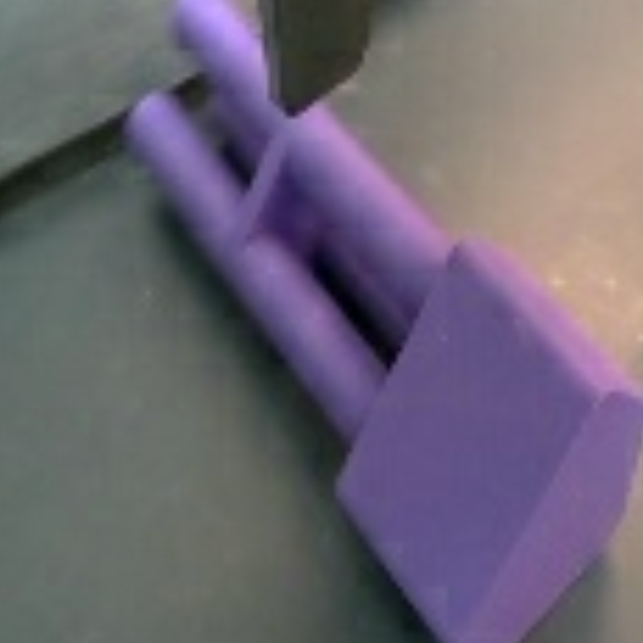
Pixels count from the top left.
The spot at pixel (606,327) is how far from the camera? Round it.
Approximately 24 cm.
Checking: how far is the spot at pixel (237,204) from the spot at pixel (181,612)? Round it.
Approximately 8 cm.
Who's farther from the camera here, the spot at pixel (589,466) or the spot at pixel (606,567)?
The spot at pixel (606,567).
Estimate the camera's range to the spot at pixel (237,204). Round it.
Approximately 23 cm.
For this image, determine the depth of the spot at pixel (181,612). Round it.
Approximately 20 cm.
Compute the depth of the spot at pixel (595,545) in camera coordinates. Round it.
Approximately 19 cm.
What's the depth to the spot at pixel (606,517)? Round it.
Approximately 19 cm.
